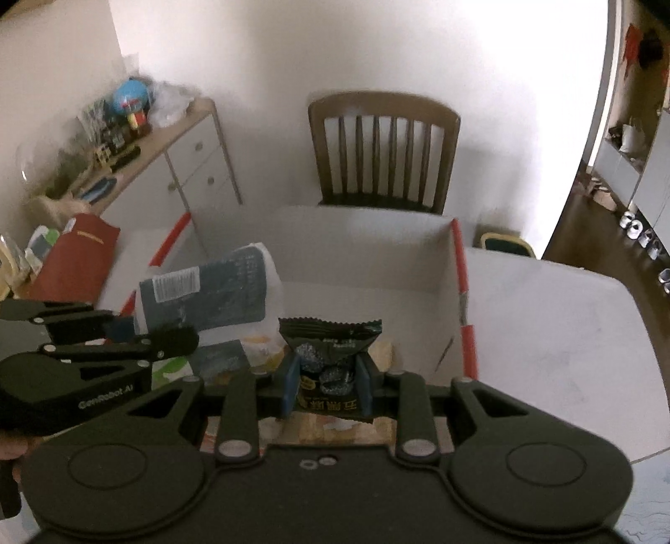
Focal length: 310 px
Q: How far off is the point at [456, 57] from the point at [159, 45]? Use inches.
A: About 38.1 in, straight-line.
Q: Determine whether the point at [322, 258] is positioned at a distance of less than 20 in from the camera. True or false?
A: True
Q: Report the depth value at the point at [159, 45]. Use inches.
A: 28.1 in from the camera.
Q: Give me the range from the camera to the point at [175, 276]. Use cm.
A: 18.6 cm or so.
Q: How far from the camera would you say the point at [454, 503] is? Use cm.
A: Maybe 4.0 cm.
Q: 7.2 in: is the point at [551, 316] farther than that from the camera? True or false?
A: True
